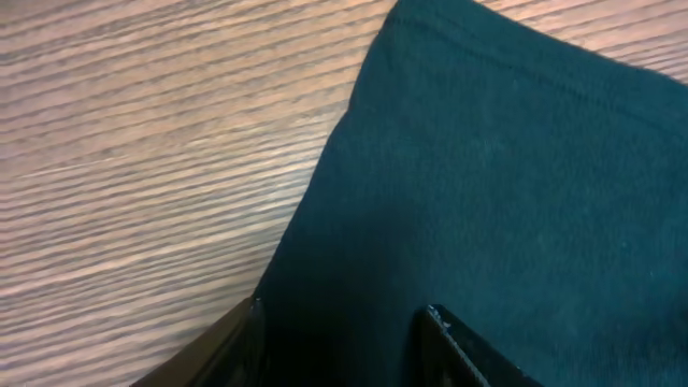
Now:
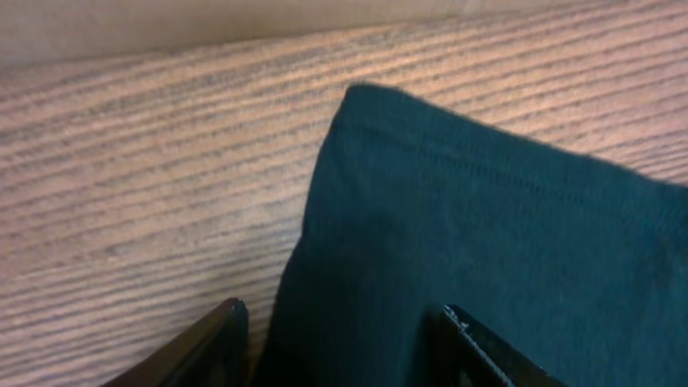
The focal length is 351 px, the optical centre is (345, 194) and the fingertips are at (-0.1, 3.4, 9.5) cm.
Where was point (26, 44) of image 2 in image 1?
out of view
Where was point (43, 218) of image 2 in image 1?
[46, 127]
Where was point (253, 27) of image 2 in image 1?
out of view
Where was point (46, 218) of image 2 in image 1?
[48, 126]
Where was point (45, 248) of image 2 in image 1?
[49, 152]
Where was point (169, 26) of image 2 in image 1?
out of view
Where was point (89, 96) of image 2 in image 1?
[82, 21]
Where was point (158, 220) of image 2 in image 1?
[148, 126]
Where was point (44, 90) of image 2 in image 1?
[41, 17]
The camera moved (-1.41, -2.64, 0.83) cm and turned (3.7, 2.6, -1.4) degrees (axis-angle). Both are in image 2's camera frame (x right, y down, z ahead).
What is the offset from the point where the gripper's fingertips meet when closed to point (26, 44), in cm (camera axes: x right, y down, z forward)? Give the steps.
Same point in image 1: out of view, so can't triangulate
Estimated depth ≈ 12.4 cm
Right of the camera ≈ -11.4 cm
Down from the camera ≈ -5.4 cm
Offset = (right, down, depth) − fingertips = (-11.4, -5.4, 12.4) − (-0.1, 3.4, 9.5) = (-11.3, -8.8, 2.9) cm
Between the fingers? no
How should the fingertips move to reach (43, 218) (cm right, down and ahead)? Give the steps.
Same point in image 1: (46, 127)
Lens distortion: small
Without the rotation = (46, 127) rotated by (-3.7, -2.6, 1.4) degrees = (23, 140)
Shift in y = 140 − 218 = -78 px
Pixels from centre = 140 − 194 = -54 px
Depth = (focal length × move down − pixels from centre × move ahead) ÷ shift = (351 × (-2.64) − (-54) × 0.83) ÷ (-78) = (-926.64 − (-44.82)) ÷ (-78) = -881.82 ÷ (-78) = 11.3 cm
Right of the camera ≈ -9.9 cm
Down from the camera ≈ 0.8 cm
Offset = (right, down, depth) − fingertips = (-9.9, 0.8, 11.3) − (-0.1, 3.4, 9.5) = (-9.8, -2.6, 1.8) cm
Between the fingers? no
